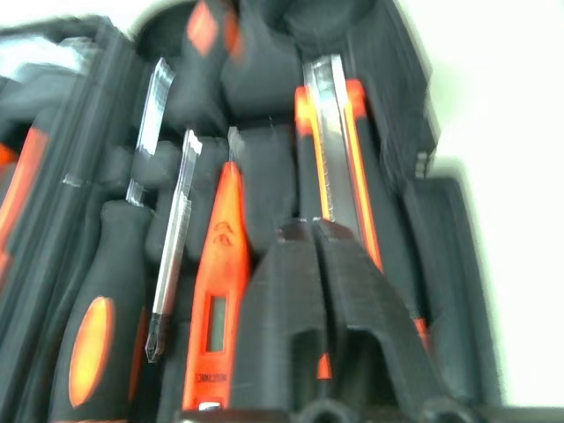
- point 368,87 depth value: 14 centimeters
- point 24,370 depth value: 11 centimeters
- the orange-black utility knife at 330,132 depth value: 14 centimeters
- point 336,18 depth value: 18 centimeters
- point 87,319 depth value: 11 centimeters
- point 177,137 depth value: 15 centimeters
